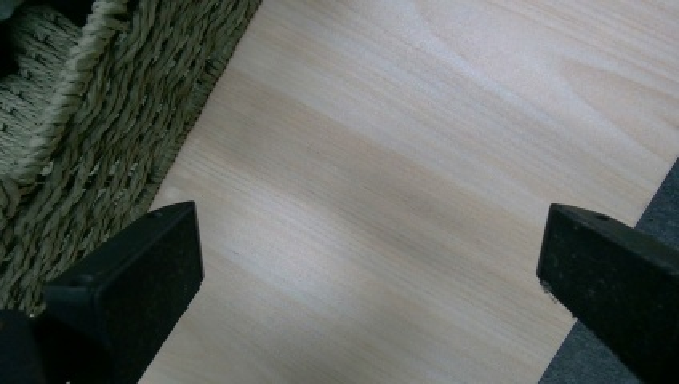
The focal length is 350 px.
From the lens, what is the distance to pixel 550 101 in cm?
14.6

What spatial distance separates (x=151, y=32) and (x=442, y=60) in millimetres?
113

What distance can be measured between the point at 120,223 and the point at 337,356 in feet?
0.378

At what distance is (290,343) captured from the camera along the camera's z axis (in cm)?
16.5

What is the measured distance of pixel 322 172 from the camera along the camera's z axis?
0.159 metres

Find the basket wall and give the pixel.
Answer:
(96, 119)

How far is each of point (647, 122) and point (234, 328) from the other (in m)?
0.203

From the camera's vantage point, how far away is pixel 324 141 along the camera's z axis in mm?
158

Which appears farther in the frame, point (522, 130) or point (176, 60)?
point (522, 130)

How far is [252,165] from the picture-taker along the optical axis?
16.3 centimetres

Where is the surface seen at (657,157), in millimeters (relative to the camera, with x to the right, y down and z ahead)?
(132, -15, 142)

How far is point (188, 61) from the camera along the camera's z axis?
0.134 metres

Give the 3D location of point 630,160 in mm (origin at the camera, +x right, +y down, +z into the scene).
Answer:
(122, -13, 144)

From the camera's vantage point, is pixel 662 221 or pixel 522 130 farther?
pixel 662 221

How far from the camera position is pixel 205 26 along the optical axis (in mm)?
132

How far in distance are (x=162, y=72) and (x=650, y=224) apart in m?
0.961

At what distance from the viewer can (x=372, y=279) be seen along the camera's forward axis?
15.9cm

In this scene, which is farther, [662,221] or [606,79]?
[662,221]
